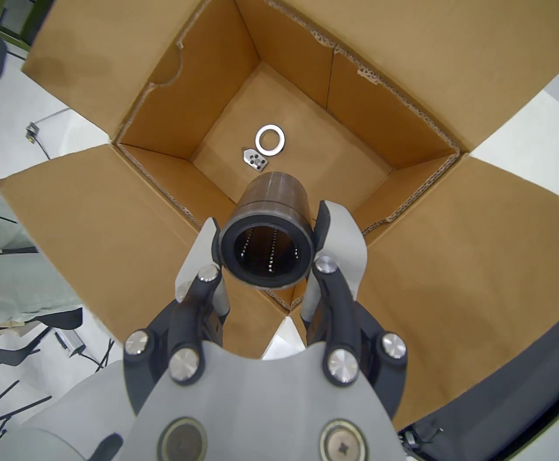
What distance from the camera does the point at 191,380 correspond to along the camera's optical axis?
0.054m

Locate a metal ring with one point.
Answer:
[270, 140]

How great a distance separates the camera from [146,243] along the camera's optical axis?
0.208 meters

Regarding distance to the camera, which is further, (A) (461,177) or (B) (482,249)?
(A) (461,177)

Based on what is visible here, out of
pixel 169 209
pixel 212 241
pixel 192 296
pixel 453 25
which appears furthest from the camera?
pixel 169 209

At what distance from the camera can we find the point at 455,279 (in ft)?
0.490

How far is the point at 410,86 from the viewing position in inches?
6.65

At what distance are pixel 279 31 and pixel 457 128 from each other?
0.214 m

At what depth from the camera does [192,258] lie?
9.9 cm

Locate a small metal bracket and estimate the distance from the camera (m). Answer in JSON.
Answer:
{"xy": [254, 159], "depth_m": 0.355}

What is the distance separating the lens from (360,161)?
1.089 feet

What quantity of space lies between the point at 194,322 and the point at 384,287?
0.557 ft

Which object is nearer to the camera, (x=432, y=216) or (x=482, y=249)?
(x=482, y=249)

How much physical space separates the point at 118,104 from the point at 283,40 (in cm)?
21.1

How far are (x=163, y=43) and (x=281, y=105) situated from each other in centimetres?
18.5

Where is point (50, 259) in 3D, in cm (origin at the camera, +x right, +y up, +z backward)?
(-18.2, -3.2, -16.3)

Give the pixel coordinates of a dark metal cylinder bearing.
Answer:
(267,227)

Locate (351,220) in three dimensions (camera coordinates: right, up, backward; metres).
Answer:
(0.037, 0.001, -0.094)

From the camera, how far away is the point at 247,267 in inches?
4.26

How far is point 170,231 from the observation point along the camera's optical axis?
228 mm
